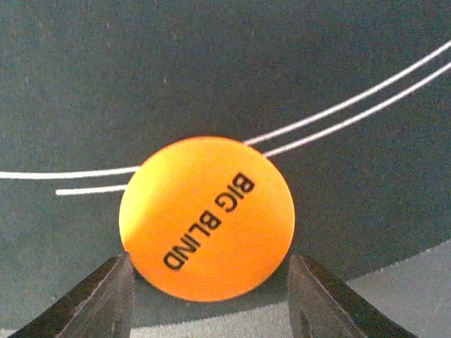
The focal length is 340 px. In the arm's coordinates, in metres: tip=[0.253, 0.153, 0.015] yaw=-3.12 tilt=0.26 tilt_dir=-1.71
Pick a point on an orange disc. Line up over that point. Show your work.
Orange disc: at (207, 212)
Spot straight below the gripper: (210, 271)
Offset right in the picture: about -0.001 m
Offset up in the picture: about 0.018 m
Picture right, in the arm's axes = (cos(yaw), sin(yaw)) = (cos(-3.12), sin(-3.12)) = (-1.000, -0.022)
Picture up, in the arm's axes = (-sin(yaw), cos(yaw)) = (0.022, -1.000)
Move = offset right * picture right + offset up * picture up = -0.001 * (-1.000, -0.022) + 0.018 * (0.022, -1.000) = (0.001, -0.018) m
Target = tip + move = (0.253, 0.153) + (0.001, -0.018) = (0.254, 0.135) m
Length of the move = sqrt(0.001^2 + (-0.018)^2) = 0.018 m
Lined up before moving (within 0.02 m)? 0.018 < 0.02, so yes
